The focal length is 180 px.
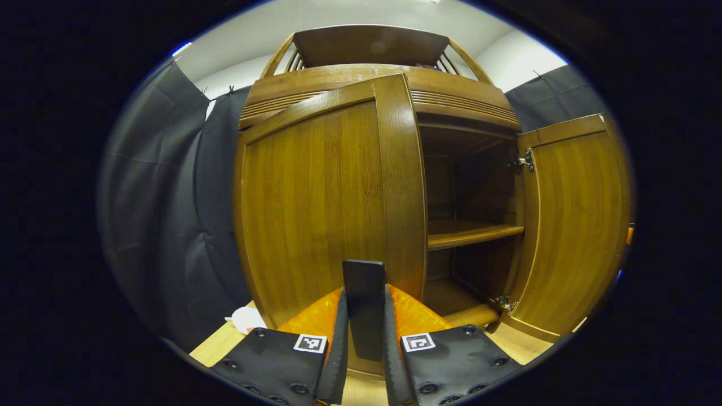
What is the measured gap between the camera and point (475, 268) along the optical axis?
0.463 meters

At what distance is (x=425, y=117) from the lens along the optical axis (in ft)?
0.833

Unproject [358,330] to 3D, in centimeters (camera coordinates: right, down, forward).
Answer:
(-0.2, 11.3, 11.2)

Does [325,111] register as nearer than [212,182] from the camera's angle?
Yes

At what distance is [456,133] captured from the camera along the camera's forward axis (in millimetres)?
287

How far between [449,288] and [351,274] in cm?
59.9

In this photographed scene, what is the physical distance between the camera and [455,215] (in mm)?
607

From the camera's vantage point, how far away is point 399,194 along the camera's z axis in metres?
0.145

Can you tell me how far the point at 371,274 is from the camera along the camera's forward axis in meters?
0.113

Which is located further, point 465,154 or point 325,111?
point 465,154

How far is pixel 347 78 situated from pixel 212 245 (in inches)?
39.52

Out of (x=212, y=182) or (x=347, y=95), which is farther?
(x=212, y=182)

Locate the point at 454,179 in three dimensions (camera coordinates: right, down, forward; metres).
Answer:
(0.351, -0.112, 0.603)

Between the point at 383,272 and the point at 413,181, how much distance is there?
0.083 meters

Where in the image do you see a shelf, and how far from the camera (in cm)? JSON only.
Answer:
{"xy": [474, 232], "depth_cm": 30.2}

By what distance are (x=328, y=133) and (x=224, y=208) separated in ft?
3.077

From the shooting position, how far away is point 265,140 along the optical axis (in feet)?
0.674

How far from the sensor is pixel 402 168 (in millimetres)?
143
